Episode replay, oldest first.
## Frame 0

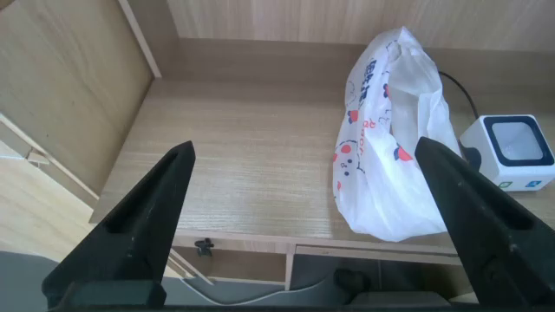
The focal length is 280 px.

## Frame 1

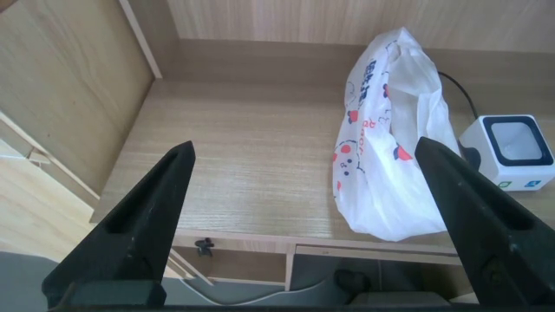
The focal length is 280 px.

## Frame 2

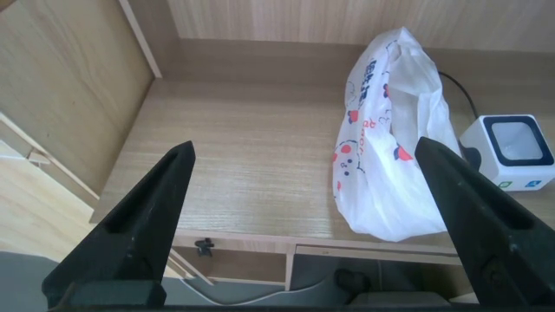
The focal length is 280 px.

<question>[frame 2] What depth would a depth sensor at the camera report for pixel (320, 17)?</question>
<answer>Approximately 593 millimeters.</answer>
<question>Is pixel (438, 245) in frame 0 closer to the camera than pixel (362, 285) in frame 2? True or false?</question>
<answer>True.</answer>
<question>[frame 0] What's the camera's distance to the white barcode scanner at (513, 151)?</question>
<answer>Approximately 412 millimeters.</answer>
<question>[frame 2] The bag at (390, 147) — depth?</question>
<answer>Approximately 325 millimeters.</answer>
